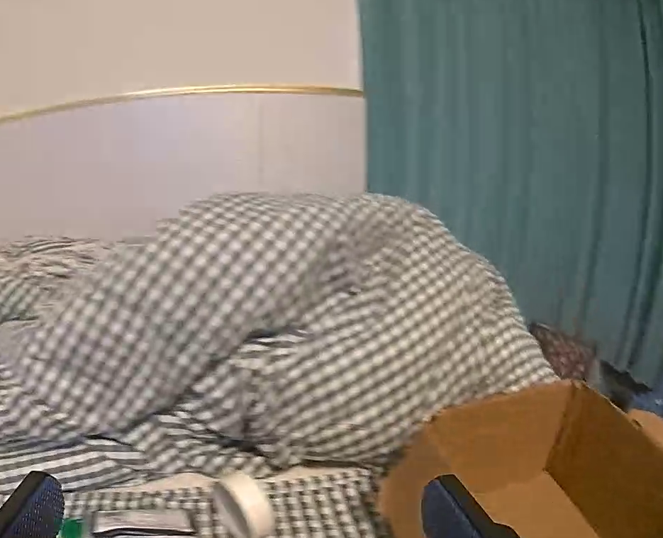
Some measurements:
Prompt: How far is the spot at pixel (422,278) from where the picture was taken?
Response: 59.9 centimeters

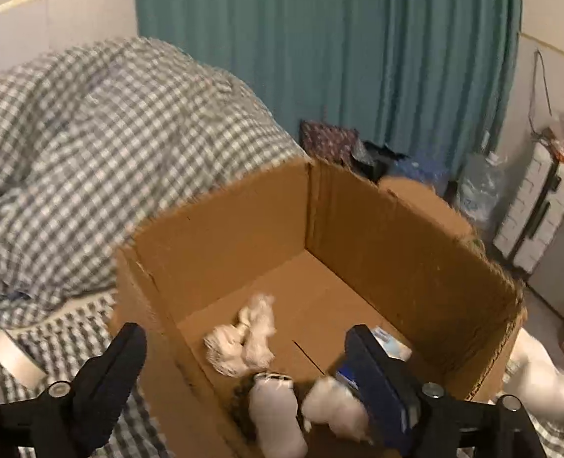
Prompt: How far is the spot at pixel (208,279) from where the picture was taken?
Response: 34.2 centimeters

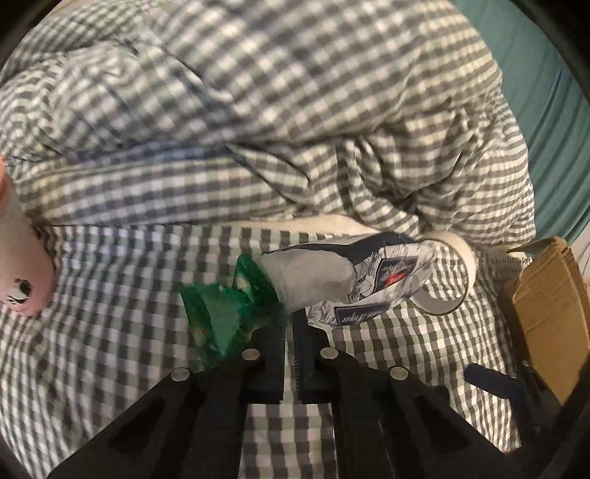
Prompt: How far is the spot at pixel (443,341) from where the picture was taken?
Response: 18.3 centimeters

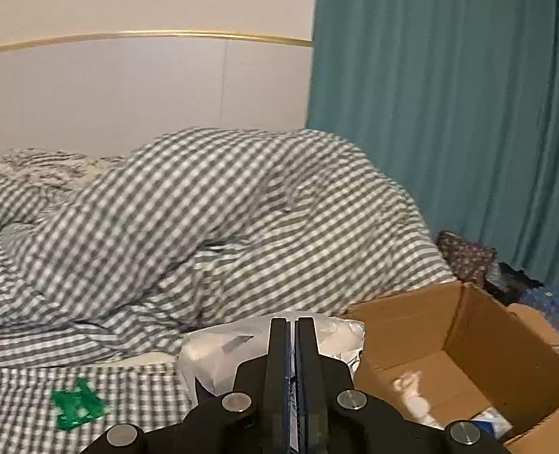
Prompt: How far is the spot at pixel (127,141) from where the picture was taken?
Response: 122.6 centimeters

